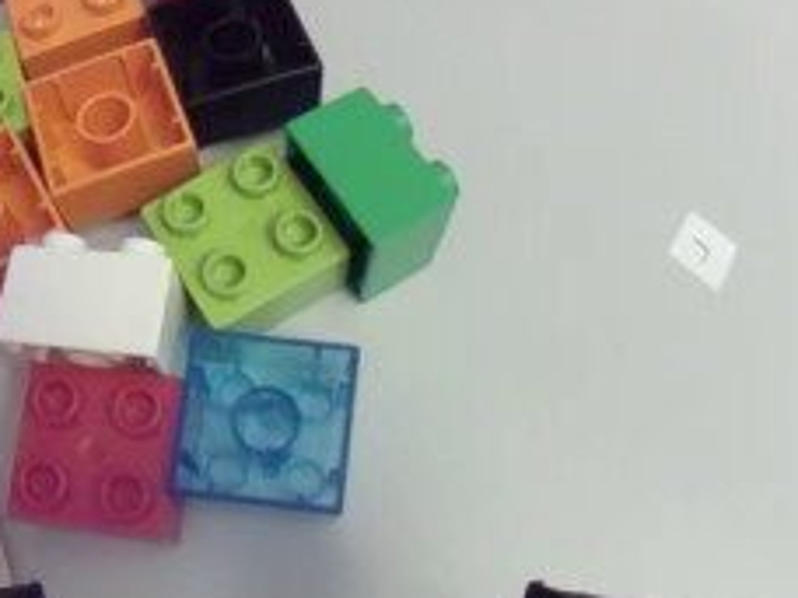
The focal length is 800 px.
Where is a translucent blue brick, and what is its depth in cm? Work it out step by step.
Pixel: (267, 410)
Edge pixels: (184, 409), (347, 431)
Size in pixels = √((347 − 184)² + (431 − 409)²) = 164 px
Actual size ≈ 3.0 cm
Depth = focal length × actual size ÷ size in pixels = 800 × 3.0 ÷ 164 = 14.6 cm
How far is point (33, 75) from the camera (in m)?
0.173
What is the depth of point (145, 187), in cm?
16.3
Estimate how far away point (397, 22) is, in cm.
19.0
